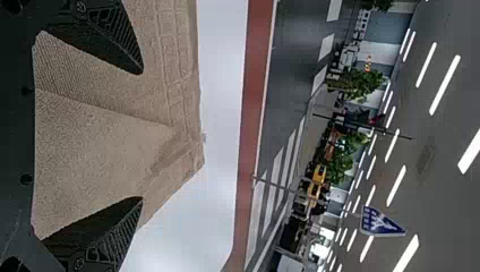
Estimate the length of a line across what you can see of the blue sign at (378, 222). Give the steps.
Actual size ≈ 42.5 cm
Edges: (361, 220), (397, 225)
Size in pixels = sqrt((397 - 361)^2 + (225 - 220)^2) = 36 px
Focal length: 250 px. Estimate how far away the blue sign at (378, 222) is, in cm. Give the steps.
Distance = focal length * actual size / size in pixels = 250 * 42.5 / 36 = 295.1 cm
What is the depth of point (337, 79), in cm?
835.0
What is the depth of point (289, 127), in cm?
519.8
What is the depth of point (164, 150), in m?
0.342
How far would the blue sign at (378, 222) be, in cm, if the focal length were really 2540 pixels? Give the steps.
Distance = focal length * actual size / size in pixels = 2540 * 42.5 / 36 = 2998.6 cm
